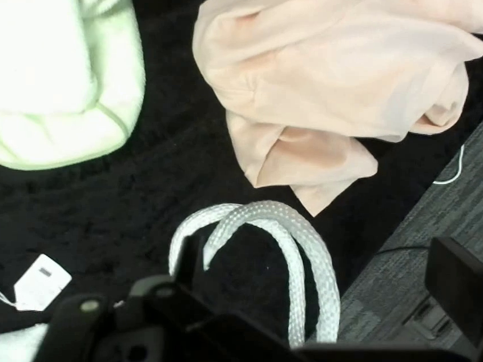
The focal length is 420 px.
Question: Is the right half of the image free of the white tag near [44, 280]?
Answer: yes

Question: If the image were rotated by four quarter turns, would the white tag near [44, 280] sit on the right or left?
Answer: left

